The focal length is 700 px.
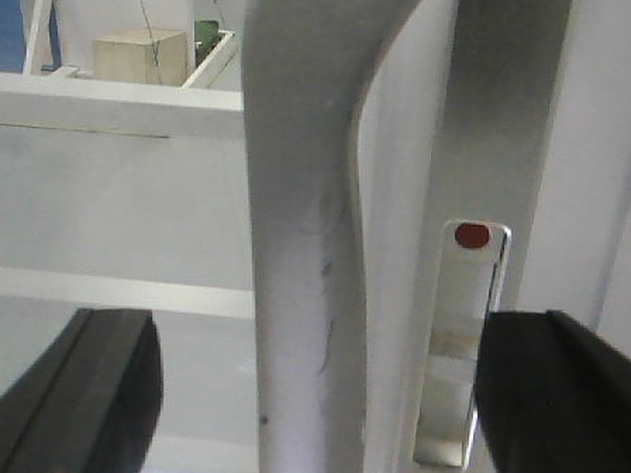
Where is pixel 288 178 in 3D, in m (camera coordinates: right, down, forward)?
(-0.005, -0.010, 0.119)

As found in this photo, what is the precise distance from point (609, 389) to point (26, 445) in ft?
0.219

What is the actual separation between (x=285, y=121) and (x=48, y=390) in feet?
0.169

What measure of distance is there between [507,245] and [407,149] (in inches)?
1.69

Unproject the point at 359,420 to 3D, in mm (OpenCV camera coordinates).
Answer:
(10, 42, 167)

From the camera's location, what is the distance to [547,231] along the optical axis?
21.0cm

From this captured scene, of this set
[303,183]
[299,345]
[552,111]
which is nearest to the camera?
[303,183]

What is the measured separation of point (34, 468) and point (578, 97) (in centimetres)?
16.8

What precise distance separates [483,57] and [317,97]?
0.326 feet

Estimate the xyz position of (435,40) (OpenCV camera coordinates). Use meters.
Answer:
(0.034, -0.055, 0.192)

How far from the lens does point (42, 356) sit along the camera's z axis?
94 mm

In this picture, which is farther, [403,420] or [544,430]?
[403,420]

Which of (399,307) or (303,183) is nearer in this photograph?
(303,183)

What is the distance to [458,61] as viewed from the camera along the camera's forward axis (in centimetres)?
19.2

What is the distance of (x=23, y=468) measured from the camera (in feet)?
0.243

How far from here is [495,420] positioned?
0.341 feet

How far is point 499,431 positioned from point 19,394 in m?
0.063

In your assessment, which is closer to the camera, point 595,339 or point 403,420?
point 595,339

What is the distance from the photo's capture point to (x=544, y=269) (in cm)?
21.6

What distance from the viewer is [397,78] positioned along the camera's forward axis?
20.1 centimetres

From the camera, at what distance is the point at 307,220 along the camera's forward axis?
126mm

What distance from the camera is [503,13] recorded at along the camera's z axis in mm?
185

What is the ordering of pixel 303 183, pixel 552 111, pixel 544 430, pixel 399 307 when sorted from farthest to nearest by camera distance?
pixel 399 307 > pixel 552 111 > pixel 303 183 > pixel 544 430
